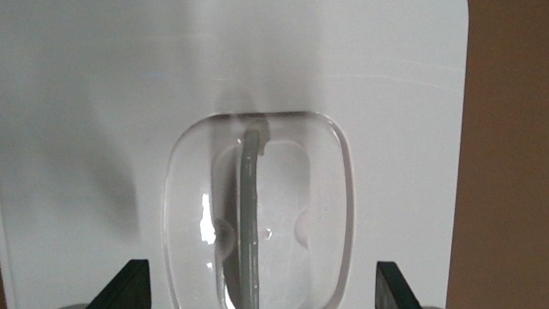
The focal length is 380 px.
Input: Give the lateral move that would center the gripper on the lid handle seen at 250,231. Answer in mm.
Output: 8mm to the left
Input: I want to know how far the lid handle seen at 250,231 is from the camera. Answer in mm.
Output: About 195mm
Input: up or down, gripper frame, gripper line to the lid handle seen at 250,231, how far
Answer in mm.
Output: 12mm up
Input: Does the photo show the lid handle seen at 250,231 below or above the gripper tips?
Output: Above
